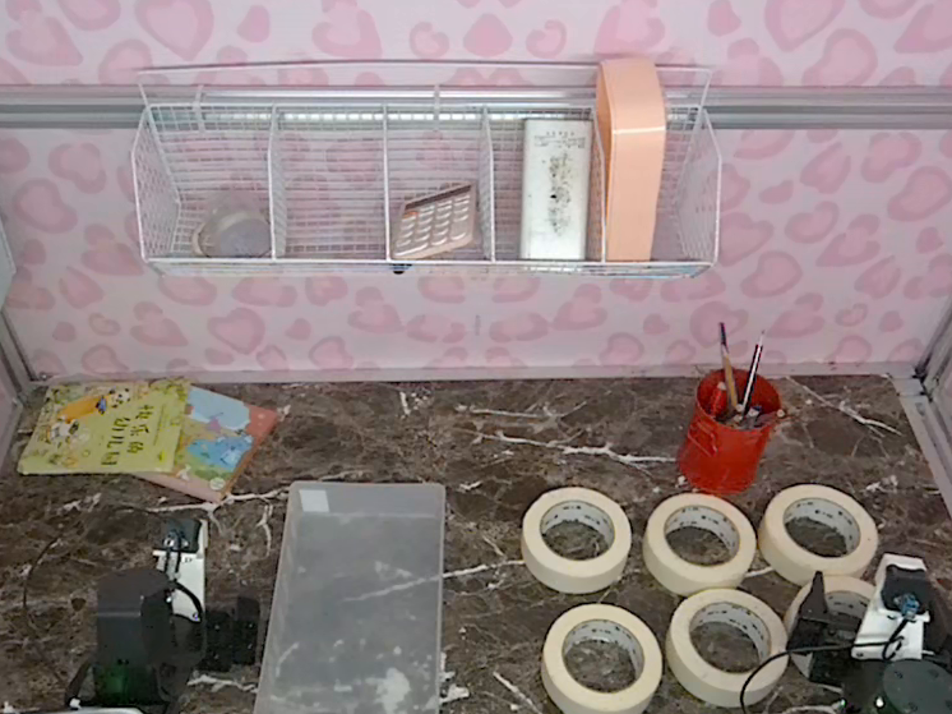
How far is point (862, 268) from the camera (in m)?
1.16
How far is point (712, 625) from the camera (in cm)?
100.1
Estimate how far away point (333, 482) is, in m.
1.13
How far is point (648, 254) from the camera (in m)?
0.94
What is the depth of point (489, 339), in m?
1.24
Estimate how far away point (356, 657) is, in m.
0.99
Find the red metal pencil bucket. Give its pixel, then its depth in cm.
(724, 451), 105.6 cm
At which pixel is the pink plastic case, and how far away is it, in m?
(629, 93), 0.833 m
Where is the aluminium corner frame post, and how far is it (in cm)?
(924, 386), 125.0 cm
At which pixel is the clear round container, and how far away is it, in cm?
(234, 230), 94.4 cm
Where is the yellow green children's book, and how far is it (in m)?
(139, 428), 1.180 m
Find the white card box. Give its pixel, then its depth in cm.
(557, 153), 93.8 cm
